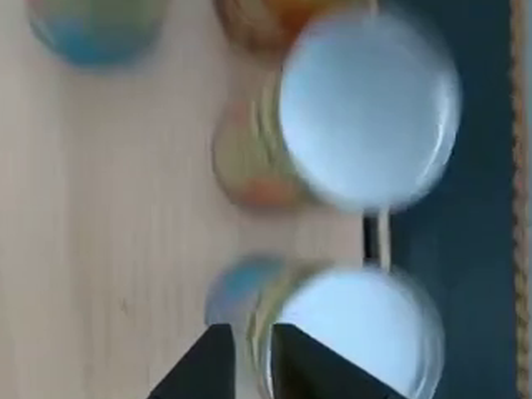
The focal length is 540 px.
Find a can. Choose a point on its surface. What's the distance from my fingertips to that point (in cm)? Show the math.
Where the fingertips would meet: pixel (256, 355), depth: about 10.9 cm
Can: pixel (338, 138), depth: about 18.4 cm
Ahead = object depth - fingertip depth = 18.4 - 10.9 = 7.5 cm
Right of the fingertips: about 3.6 cm
Down from the fingertips: about -6.1 cm
Straight-line distance = sqrt(ahead^2 + right^2 + down^2) = sqrt(7.5^2 + 3.6^2 + (-6.1)^2) = 10.3 cm
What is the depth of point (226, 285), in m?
0.272
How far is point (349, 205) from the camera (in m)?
0.188
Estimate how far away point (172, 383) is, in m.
0.076
